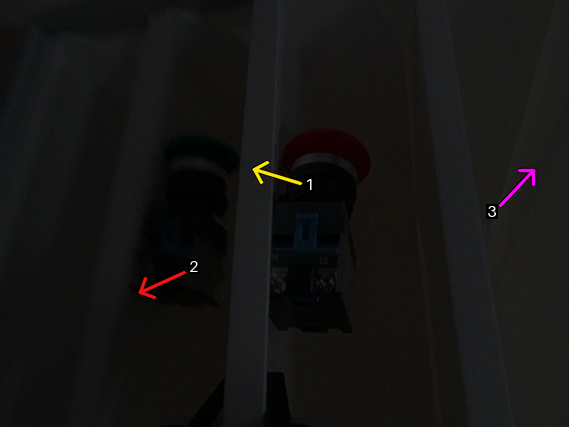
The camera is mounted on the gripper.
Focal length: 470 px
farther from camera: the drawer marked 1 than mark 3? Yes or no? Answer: No.
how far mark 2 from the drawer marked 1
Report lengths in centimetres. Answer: 7.5
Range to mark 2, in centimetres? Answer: 19.6
